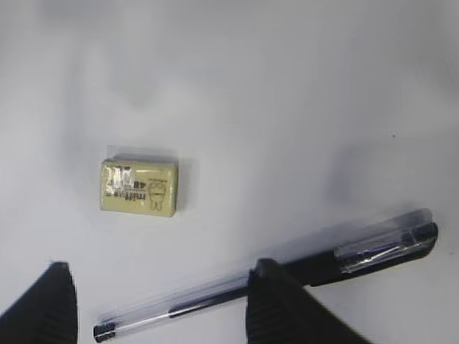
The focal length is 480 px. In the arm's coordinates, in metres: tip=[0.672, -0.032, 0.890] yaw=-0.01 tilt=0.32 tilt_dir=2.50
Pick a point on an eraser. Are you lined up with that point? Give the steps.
Eraser: pixel (141, 184)
Going straight down, the gripper lands at: (211, 180)
Gap right in the image ≈ -0.029 m
Gap up in the image ≈ 0.000 m
Image right, in the arm's axes = (cos(yaw), sin(yaw)) = (cos(-0.01), sin(-0.01)) = (1.000, -0.010)
Image up, in the arm's axes = (-sin(yaw), cos(yaw)) = (0.010, 1.000)
Move = gap right × image right + gap up × image up = -0.029 × (1.000, -0.010) + 0.000 × (0.010, 1.000) = (-0.029, 0.000) m
Target = tip + move = (0.672, -0.032) + (-0.029, 0.000) = (0.643, -0.032) m
Length of the move = √((-0.029)² + 0.000²) = 0.029 m
Lined up (within 0.02 m)? 0.029 ≥ 0.02, so no
